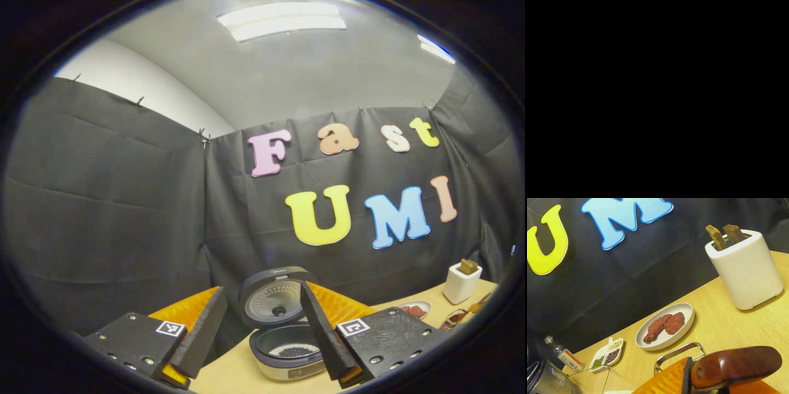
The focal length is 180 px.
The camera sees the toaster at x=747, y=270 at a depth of 28.3 centimeters.
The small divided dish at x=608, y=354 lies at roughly 56.9 centimeters from the camera.
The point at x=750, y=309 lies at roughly 34.2 centimeters from the camera.
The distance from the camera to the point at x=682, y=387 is 9.6 centimeters.
